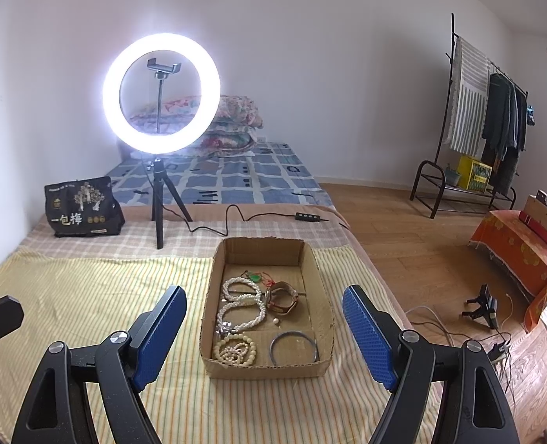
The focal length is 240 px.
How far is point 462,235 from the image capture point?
1.362 meters

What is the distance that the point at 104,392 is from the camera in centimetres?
4.3

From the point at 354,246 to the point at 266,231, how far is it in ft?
0.743

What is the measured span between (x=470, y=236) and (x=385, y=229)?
817 millimetres

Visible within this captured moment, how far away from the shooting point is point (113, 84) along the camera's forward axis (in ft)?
1.162

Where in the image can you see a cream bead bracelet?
(235, 350)

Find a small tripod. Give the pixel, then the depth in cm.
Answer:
(159, 198), 50.6 cm

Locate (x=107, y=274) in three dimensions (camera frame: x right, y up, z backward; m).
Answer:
(-0.338, -0.108, -0.400)

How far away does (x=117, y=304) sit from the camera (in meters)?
0.346

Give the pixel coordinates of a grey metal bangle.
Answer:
[294, 347]

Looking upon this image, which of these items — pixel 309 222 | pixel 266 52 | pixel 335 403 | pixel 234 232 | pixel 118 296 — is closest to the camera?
pixel 335 403

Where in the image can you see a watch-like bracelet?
(282,300)

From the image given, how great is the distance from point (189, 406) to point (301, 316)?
0.228 m

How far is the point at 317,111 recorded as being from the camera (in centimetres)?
160.9

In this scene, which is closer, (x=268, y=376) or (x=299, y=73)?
(x=268, y=376)

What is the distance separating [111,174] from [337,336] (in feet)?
3.787

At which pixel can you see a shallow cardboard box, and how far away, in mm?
(324, 307), 340 mm

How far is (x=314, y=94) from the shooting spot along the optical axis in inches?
60.60

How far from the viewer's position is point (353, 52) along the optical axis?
1.371 m

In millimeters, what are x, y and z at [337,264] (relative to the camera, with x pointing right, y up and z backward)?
(138, -90, -501)

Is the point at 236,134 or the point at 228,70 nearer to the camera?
the point at 236,134

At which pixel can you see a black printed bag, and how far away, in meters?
[81, 208], 0.477 meters

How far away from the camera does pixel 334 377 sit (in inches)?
11.16
